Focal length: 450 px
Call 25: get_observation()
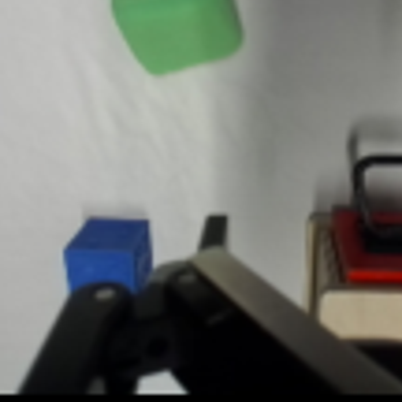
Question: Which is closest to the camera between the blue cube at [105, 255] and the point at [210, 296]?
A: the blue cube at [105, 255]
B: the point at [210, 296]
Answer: B

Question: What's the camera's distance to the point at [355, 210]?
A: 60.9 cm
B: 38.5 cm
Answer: B

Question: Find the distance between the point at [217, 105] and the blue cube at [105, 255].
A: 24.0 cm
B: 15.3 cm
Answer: B

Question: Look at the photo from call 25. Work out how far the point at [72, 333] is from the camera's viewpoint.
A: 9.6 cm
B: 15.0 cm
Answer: A

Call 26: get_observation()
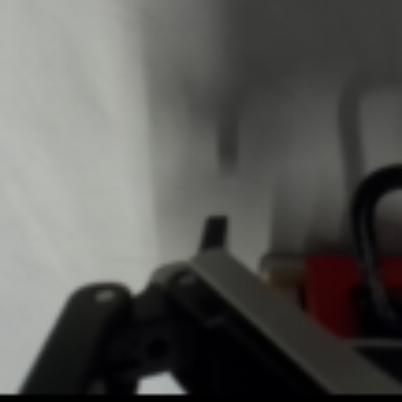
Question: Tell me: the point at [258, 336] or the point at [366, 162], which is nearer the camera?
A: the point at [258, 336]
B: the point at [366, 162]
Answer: A

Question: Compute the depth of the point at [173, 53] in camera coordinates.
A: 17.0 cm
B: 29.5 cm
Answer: A

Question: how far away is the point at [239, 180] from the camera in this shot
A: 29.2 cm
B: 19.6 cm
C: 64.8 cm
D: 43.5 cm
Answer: B

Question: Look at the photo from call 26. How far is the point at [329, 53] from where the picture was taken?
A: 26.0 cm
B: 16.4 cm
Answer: B

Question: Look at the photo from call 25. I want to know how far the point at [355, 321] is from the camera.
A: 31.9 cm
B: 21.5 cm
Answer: A

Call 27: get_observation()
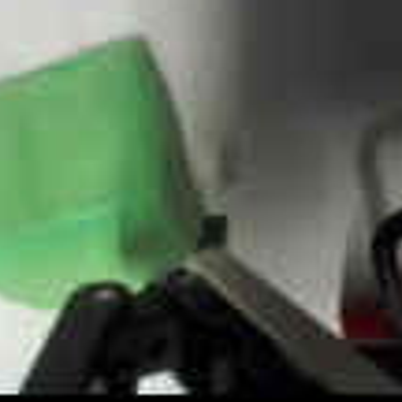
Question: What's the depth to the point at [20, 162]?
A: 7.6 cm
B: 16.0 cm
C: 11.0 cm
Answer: B

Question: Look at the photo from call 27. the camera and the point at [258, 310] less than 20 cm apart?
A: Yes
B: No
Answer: A

